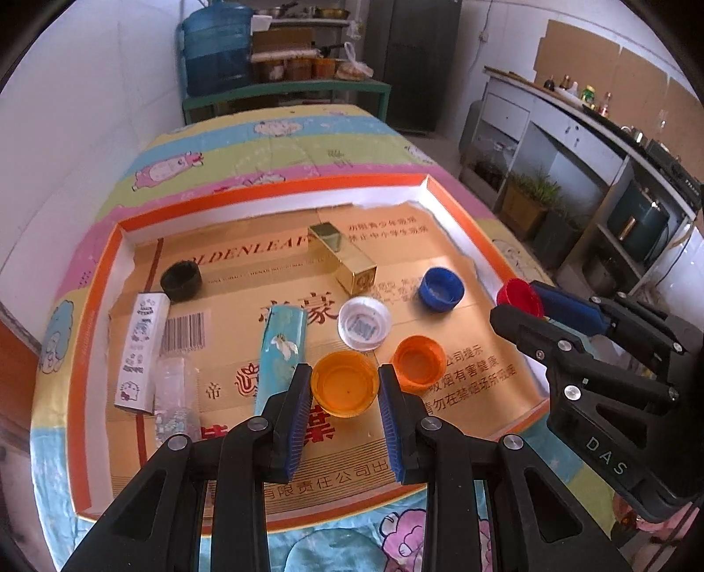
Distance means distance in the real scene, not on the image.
est. distance the point at [177, 331] to the point at [299, 219]	135 mm
which nearer the point at [177, 331] or the point at [513, 227]	the point at [177, 331]
range to the point at [299, 219]	224 mm
the point at [409, 93] minus the point at [553, 202] depth	661 mm
measured distance the point at [513, 227] to the point at [413, 488]	1400 mm
the point at [553, 202] distance from the point at [438, 233]	1215 mm
camera-to-point at [413, 488] distance	89 mm
distance from camera to the point at [438, 233]	226 mm
